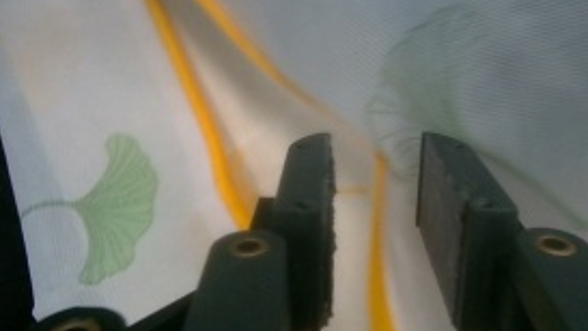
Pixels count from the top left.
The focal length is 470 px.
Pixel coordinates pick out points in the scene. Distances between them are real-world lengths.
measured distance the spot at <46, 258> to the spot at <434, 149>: 15.3 centimetres
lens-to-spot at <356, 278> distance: 13.8 centimetres
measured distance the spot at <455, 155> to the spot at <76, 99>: 15.8 centimetres
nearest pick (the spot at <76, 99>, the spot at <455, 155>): The spot at <455, 155>
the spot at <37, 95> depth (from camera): 20.1 centimetres
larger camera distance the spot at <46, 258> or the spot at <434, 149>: The spot at <46, 258>
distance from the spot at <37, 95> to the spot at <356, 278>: 15.2 centimetres
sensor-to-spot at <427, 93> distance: 15.3 centimetres
